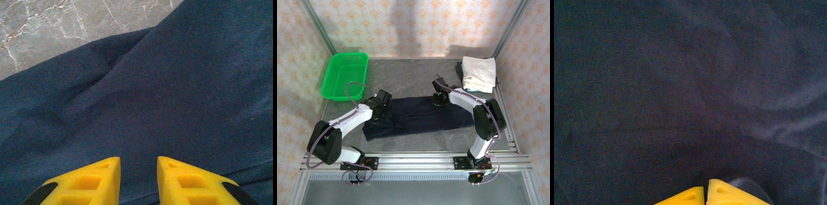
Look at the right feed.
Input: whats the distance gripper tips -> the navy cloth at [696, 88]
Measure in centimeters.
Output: ~6.3 centimeters.
